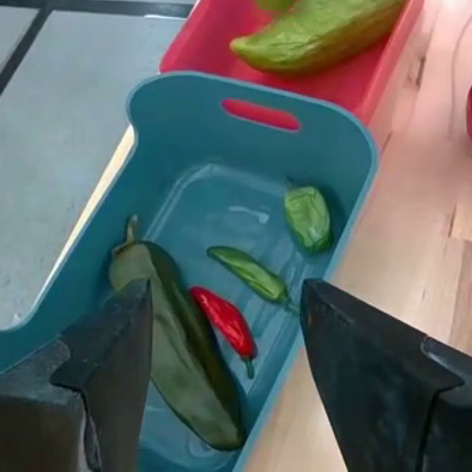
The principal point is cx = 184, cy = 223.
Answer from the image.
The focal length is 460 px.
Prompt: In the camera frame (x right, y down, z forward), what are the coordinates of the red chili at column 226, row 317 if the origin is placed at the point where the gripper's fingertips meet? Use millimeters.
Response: (13, 35, 151)

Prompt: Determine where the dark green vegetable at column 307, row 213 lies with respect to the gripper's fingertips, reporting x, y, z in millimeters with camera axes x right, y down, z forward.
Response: (60, -25, 150)

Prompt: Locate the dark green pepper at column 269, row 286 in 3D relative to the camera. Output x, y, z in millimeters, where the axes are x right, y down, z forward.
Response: (48, 36, 261)

